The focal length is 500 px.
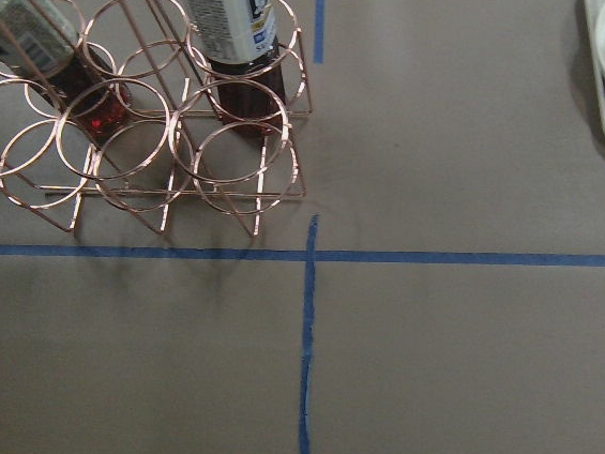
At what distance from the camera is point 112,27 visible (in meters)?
0.558

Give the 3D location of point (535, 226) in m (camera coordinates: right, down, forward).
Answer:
(0.200, 0.000, 0.425)

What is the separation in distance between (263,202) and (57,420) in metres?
0.251

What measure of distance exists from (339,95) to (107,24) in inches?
11.04

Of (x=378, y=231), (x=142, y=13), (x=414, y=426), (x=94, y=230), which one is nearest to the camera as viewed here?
(x=414, y=426)

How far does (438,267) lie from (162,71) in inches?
13.57

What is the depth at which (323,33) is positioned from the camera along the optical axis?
0.523 metres

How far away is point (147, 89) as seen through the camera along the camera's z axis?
1.697 feet

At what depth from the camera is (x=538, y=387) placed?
38.0 cm

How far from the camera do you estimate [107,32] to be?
55.5 centimetres

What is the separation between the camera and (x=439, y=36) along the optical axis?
0.507 meters

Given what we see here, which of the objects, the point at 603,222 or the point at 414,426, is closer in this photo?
the point at 414,426

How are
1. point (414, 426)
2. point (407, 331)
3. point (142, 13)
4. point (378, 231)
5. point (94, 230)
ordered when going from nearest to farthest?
point (414, 426)
point (407, 331)
point (378, 231)
point (94, 230)
point (142, 13)

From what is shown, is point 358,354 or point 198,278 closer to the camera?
point 358,354

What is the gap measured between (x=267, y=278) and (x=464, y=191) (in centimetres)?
19.2

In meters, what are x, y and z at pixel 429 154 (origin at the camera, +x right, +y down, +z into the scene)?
(0.118, -0.067, 0.460)

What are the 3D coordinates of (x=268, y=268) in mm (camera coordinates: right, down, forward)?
(-30, 36, 437)

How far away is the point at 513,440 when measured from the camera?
36.9 centimetres

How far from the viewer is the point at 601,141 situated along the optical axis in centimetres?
44.6

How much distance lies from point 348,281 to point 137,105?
284 mm

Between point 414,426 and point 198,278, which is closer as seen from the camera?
point 414,426

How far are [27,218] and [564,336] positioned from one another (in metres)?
0.489

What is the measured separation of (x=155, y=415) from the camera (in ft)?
1.319
